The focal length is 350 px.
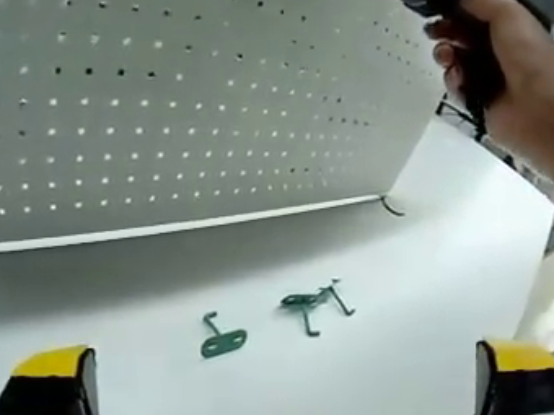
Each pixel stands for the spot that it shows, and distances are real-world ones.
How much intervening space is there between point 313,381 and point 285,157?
0.254m

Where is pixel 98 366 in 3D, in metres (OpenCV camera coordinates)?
(-0.141, 0.128, 0.225)

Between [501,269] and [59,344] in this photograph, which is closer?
[59,344]

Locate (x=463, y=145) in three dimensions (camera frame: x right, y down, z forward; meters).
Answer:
(0.908, -0.291, 1.482)

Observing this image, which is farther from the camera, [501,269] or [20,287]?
[501,269]

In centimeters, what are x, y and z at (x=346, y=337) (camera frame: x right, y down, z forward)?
(7.3, 14.0, 34.4)

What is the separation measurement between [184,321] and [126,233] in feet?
0.385

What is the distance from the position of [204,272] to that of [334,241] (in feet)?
0.667

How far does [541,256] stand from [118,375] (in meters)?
1.012

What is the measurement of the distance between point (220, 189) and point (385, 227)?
30.8cm

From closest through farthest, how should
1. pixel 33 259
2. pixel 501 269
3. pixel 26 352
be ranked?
pixel 26 352, pixel 33 259, pixel 501 269

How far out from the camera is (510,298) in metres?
0.519

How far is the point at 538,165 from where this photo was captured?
167 millimetres

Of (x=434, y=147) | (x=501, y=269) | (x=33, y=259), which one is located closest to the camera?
(x=33, y=259)

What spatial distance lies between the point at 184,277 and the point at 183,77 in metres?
0.192

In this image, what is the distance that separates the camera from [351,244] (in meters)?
0.485

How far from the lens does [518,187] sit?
1.314 metres

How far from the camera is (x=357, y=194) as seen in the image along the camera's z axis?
584 millimetres

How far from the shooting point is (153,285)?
12.26 inches

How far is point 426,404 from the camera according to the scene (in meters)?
0.295

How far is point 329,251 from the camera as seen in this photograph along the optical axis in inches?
17.98

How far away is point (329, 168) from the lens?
1.582 ft
